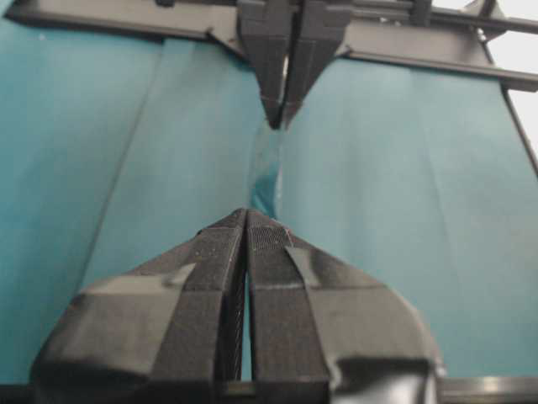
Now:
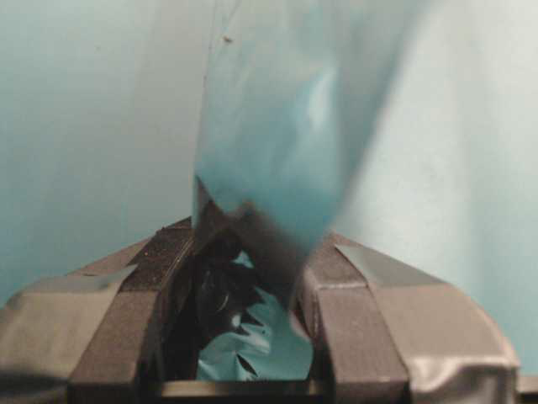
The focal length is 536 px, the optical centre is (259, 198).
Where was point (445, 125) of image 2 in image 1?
[340, 242]
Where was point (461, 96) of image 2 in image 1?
[348, 230]
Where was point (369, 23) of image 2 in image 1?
[311, 199]
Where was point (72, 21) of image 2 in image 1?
[184, 199]
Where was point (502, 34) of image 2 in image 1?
[370, 204]
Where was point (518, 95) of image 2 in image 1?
[374, 230]
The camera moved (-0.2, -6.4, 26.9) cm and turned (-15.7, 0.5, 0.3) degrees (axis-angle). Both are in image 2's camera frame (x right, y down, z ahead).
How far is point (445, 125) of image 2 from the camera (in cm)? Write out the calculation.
Same point in image 1: (340, 242)
Lens distortion: small
Without the rotation = (340, 242) rotated by (15.7, -0.5, -0.3) degrees = (336, 93)
Disparity in x = 336 - 445 = -109 px
Pixels from centre = 336 - 259 = 77 px
Depth = (focal length * move right - pixels from centre * move ahead) / disparity = (536 * (-0.2) - 77 * 26.9) / (-109) = (-107.2 - 2071.3) / (-109) = -2178.5 / (-109) = 20.0 cm
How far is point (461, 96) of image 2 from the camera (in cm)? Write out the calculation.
Same point in image 1: (348, 230)
Lens distortion: small
Without the rotation = (348, 230) rotated by (15.7, -0.5, -0.3) degrees = (345, 81)
Disparity in x = 345 - 461 = -116 px
Pixels from centre = 345 - 259 = 86 px
Depth = (focal length * move right - pixels from centre * move ahead) / disparity = (536 * (-0.2) - 86 * 26.9) / (-116) = (-107.2 - 2313.4) / (-116) = -2420.6 / (-116) = 20.9 cm
